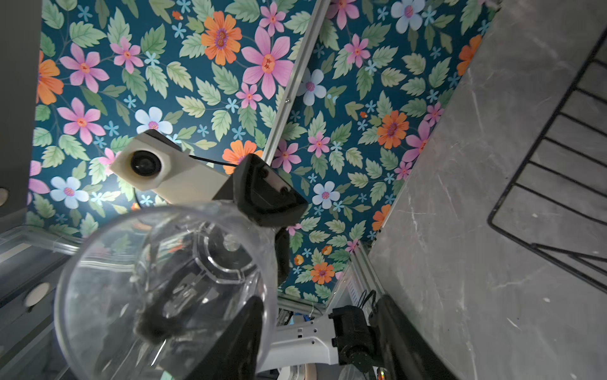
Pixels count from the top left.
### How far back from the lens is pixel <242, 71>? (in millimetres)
543

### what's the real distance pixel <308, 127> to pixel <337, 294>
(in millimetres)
540

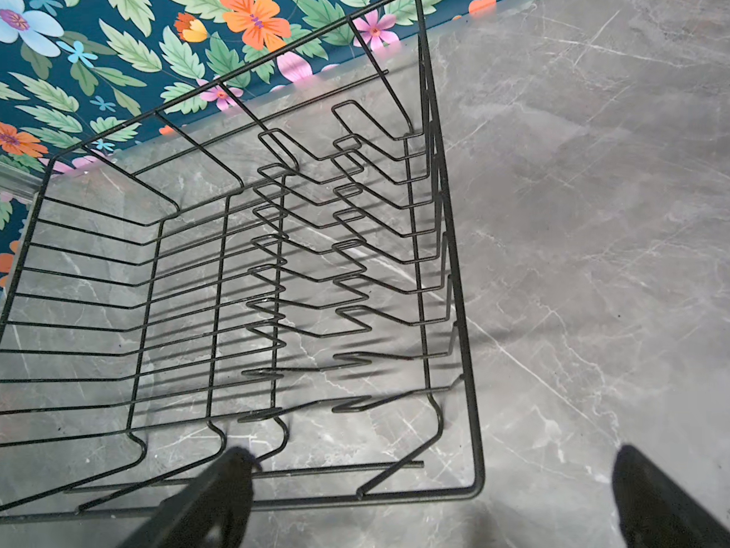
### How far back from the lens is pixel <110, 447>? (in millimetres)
484

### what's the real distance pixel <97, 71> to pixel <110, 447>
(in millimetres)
443

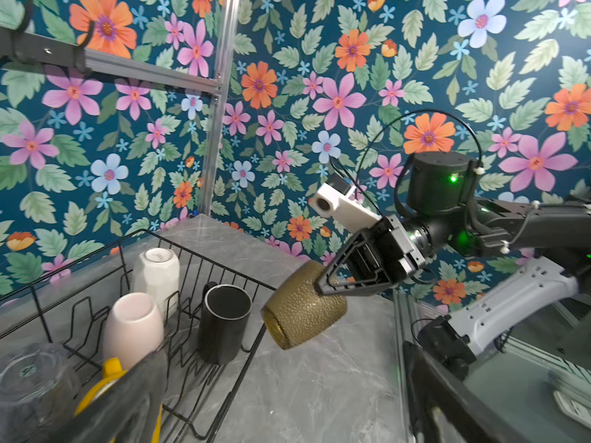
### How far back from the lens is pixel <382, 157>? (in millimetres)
706

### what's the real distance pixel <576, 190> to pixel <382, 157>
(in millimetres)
439

